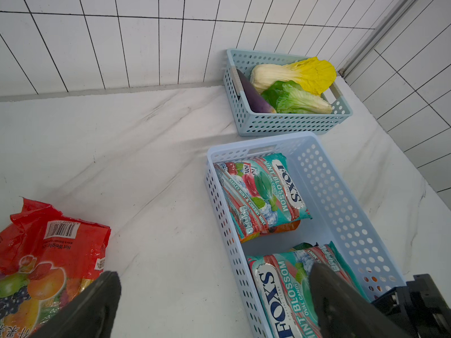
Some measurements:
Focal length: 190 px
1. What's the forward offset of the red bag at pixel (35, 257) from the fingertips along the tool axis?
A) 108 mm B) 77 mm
A
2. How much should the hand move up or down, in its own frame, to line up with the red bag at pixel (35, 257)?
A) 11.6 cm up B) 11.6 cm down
B
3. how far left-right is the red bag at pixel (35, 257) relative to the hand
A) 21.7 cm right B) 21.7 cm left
B
